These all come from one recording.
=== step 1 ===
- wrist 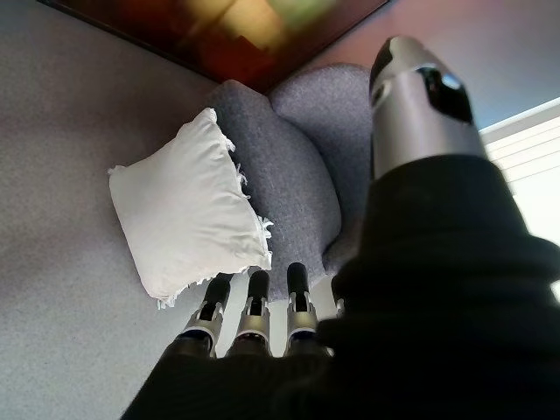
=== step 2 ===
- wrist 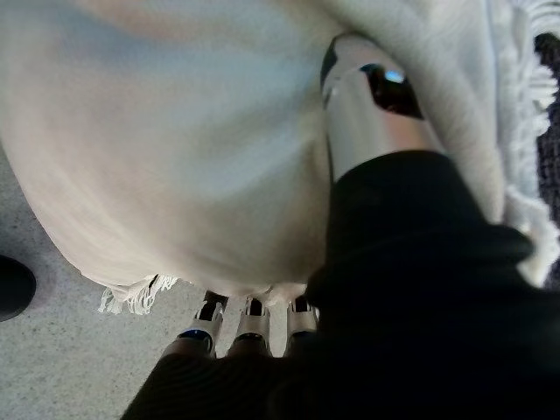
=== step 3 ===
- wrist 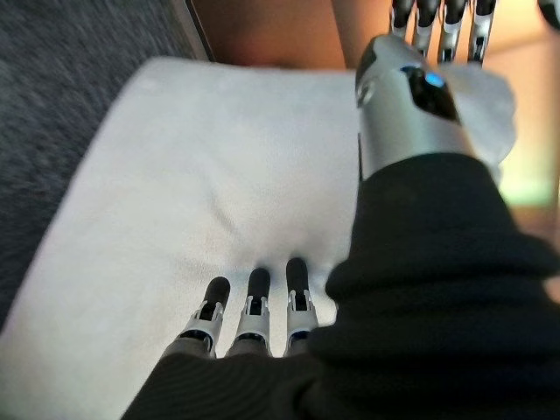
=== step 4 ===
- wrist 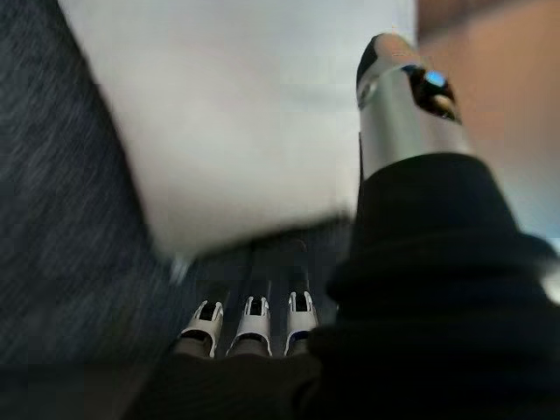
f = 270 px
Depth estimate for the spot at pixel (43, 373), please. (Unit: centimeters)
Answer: 20.2 centimeters.
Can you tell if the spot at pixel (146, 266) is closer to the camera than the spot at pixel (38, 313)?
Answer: No.
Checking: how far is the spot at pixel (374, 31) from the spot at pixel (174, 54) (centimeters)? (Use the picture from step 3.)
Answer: 47.5 centimeters.
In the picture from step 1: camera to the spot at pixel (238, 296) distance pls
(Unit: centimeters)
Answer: 97.5 centimeters.
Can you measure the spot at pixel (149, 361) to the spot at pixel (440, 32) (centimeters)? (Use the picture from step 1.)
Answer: 157.7 centimeters.
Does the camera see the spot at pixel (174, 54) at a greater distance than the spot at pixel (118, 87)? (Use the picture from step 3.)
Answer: Yes.
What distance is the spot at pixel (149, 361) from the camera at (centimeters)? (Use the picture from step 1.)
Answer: 67.0 centimeters.
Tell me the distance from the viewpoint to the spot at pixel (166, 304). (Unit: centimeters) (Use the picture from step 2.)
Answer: 29.9 centimeters.
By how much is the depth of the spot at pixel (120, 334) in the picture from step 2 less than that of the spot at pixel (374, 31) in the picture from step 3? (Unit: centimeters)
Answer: 32.6 centimeters.
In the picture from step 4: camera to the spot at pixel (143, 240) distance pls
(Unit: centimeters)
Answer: 27.3 centimeters.
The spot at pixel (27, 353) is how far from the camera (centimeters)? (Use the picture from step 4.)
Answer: 19.6 centimeters.
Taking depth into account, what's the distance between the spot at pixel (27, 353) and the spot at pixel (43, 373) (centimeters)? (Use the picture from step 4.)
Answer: 2.0 centimeters.
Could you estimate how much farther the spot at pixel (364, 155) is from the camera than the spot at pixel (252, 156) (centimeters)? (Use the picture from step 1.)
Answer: 32.5 centimeters.
